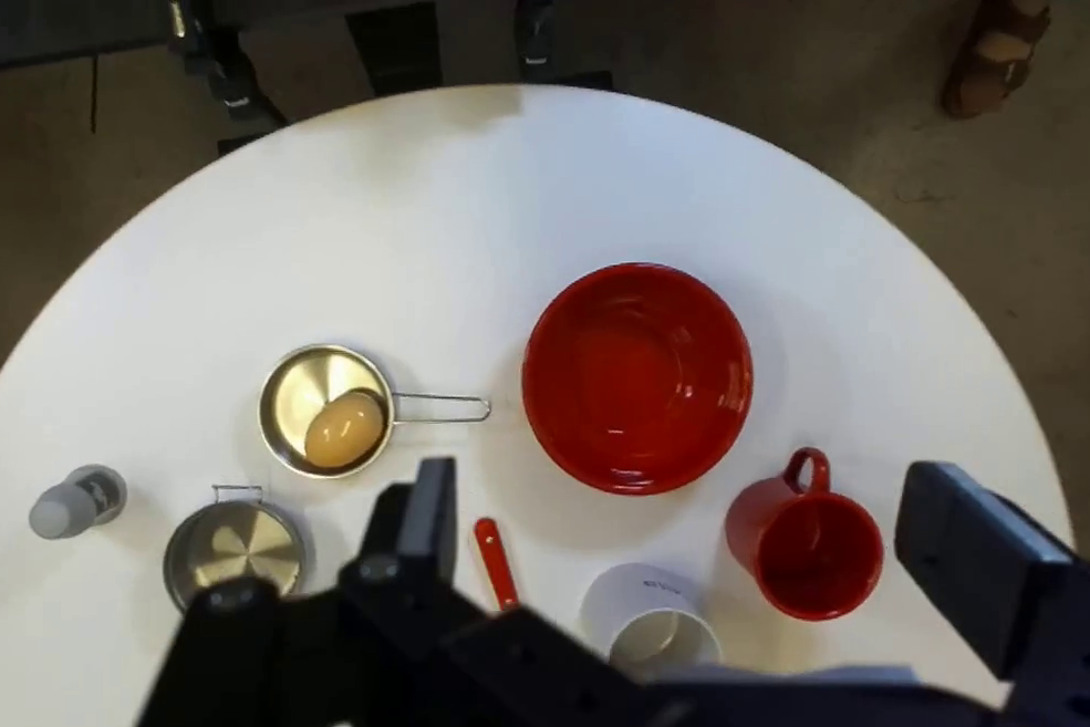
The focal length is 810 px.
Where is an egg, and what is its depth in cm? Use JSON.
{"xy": [346, 430], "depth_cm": 60.6}
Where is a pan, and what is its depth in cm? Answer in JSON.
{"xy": [298, 393], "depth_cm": 61.0}
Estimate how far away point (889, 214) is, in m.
1.33
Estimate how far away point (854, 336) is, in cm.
60.7
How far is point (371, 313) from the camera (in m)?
0.61
